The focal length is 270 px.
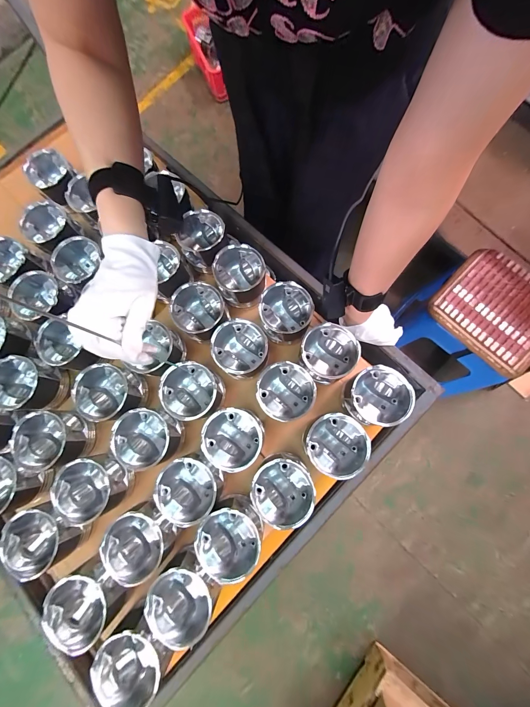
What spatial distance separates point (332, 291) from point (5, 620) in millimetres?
1608

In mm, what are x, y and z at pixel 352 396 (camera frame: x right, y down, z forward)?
(137, 68, 430)

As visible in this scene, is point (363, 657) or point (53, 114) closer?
point (363, 657)

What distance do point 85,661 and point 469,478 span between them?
1.275 m

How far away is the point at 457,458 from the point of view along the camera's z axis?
3.581 ft

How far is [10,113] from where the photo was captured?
145.3cm

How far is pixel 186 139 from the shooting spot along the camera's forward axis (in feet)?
4.574

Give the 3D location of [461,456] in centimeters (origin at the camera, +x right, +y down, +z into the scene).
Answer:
(79.4, 41.7, 110.4)

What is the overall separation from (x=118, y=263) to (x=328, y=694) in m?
1.444

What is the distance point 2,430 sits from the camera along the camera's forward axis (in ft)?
1.718

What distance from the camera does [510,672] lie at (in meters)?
0.892

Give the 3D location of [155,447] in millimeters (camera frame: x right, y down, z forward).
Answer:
(-187, 161, 466)

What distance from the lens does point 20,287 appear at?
0.505 metres

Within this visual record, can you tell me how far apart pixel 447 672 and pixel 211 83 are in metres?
2.577

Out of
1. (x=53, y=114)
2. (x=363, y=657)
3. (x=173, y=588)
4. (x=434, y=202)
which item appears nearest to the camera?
(x=434, y=202)

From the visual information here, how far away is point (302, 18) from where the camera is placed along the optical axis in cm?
23.0

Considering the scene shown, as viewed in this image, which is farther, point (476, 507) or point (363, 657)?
point (476, 507)

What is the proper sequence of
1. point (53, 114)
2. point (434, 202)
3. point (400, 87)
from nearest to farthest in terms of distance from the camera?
point (434, 202) → point (400, 87) → point (53, 114)

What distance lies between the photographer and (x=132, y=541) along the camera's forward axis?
42.6 cm

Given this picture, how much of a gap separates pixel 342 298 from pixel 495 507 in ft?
3.940

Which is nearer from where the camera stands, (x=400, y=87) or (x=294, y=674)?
(x=400, y=87)

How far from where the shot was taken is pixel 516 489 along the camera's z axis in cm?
105.8

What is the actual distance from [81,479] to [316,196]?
671mm
